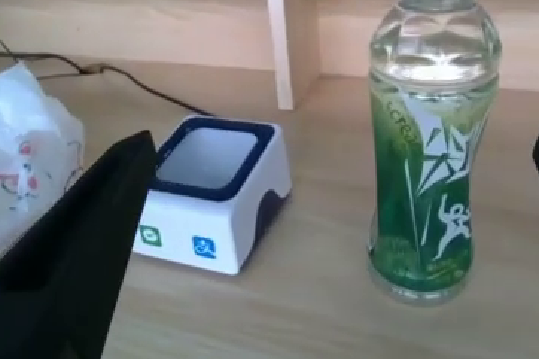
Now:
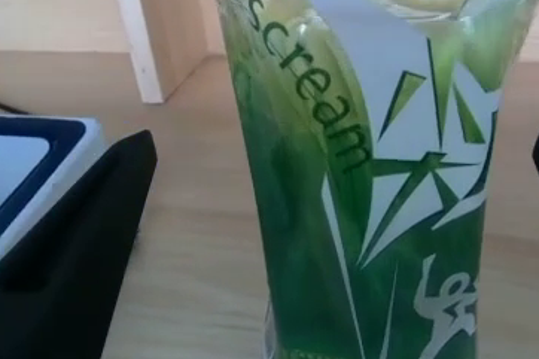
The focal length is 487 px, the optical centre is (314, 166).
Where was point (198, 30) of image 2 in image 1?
[316, 58]
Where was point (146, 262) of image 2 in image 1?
[296, 204]
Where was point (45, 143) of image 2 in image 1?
[254, 136]
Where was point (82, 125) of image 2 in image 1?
[273, 128]
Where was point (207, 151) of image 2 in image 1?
[326, 144]
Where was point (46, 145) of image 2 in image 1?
[255, 137]
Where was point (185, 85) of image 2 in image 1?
[307, 98]
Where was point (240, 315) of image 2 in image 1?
[350, 232]
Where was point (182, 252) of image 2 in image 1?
[316, 200]
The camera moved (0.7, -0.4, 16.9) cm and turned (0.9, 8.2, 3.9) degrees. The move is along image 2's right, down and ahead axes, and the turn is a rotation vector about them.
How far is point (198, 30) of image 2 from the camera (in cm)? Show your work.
Same point in image 1: (316, 58)
Lens distortion: small
With the camera's turn undone = (316, 58) rotated by (-0.9, -8.2, -3.9) degrees = (239, 67)
Disparity in x = 239 - 198 = 41 px
Pixels from centre = 239 - 314 = -75 px
Depth = (focal length * move right - pixels from centre * move ahead) / disparity = (487 * 0.7 - (-75) * 16.9) / 41 = (340.9 - (-1267.5)) / 41 = 1608.4 / 41 = 39.2 cm
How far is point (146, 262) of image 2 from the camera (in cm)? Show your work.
Same point in image 1: (296, 204)
Lens distortion: small
With the camera's turn undone = (296, 204) rotated by (-0.9, -8.2, -3.9) degrees = (228, 216)
Disparity in x = 228 - 146 = 82 px
Pixels from centre = 228 - 314 = -86 px
Depth = (focal length * move right - pixels from centre * move ahead) / disparity = (487 * 0.7 - (-86) * 16.9) / 82 = (340.9 - (-1453.4)) / 82 = 1794.3 / 82 = 21.9 cm
